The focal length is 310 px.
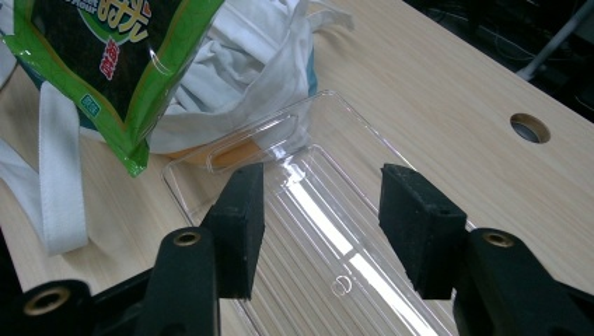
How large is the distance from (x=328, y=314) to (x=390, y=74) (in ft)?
1.009

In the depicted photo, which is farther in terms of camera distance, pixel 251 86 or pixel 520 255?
pixel 251 86

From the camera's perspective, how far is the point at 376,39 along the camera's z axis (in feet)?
1.457

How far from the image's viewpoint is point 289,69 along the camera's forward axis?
9.70 inches

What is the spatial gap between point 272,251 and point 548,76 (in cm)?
174.9

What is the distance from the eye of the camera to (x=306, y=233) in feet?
0.897

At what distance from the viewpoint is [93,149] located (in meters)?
0.297

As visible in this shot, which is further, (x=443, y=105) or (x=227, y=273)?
(x=443, y=105)

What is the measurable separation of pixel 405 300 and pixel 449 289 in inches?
7.78

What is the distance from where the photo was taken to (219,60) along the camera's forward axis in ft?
1.146

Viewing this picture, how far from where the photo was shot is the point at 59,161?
0.210 m

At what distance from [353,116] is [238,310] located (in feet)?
0.777

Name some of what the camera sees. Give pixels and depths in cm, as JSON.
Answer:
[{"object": "tray", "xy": [329, 231], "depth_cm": 27.6}, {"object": "packet", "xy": [105, 58], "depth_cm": 15.1}]

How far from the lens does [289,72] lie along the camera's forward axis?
0.247 m

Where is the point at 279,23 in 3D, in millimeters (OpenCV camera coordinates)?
(-17, -142, 299)

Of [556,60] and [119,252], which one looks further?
[556,60]

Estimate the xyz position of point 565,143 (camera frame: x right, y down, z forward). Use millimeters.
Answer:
(329, -30, 370)

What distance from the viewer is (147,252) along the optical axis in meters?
0.250
